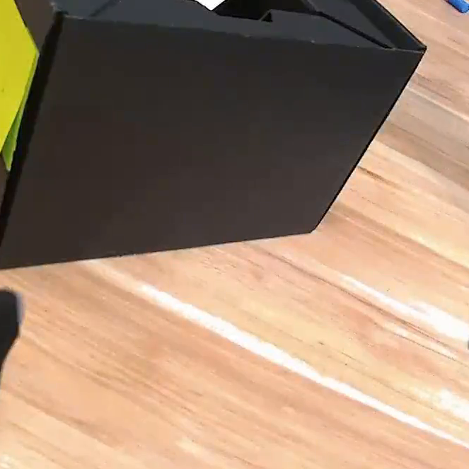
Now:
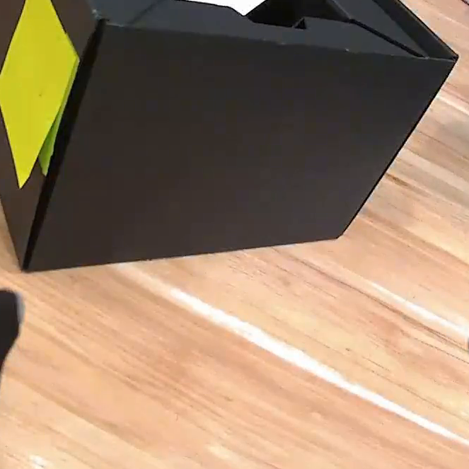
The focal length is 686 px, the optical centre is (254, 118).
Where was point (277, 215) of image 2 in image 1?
[248, 209]
